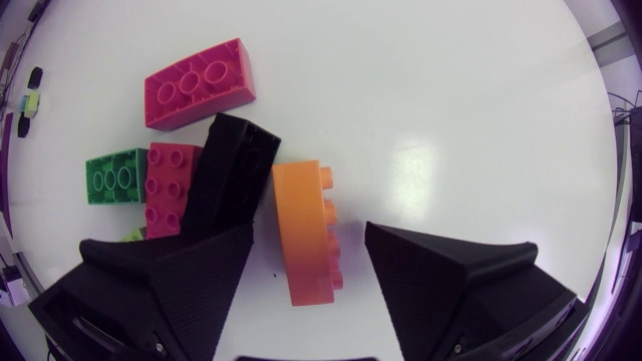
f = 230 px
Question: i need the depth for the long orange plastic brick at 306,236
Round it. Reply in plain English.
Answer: The camera sees the long orange plastic brick at 306,236 at a depth of 3 inches.

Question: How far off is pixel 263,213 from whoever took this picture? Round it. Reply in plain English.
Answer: The camera's distance to pixel 263,213 comes out to 5 inches.

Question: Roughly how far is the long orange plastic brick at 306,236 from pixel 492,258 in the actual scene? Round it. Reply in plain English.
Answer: A straight line from the long orange plastic brick at 306,236 to pixel 492,258 would be 3 inches long.

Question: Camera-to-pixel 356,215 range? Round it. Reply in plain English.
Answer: Pixel 356,215 appears at a camera distance of 5 inches.

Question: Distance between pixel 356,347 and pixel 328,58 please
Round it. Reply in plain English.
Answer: The straight-line distance between pixel 356,347 and pixel 328,58 is 7 inches.

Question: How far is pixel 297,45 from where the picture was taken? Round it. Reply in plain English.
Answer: From the viewpoint of this photo, pixel 297,45 is 5 inches away.

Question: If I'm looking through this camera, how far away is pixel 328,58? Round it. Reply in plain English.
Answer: The camera's distance to pixel 328,58 comes out to 5 inches.

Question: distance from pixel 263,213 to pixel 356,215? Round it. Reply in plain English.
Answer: Measured in 3D, the distance from pixel 263,213 to pixel 356,215 is 2 inches.

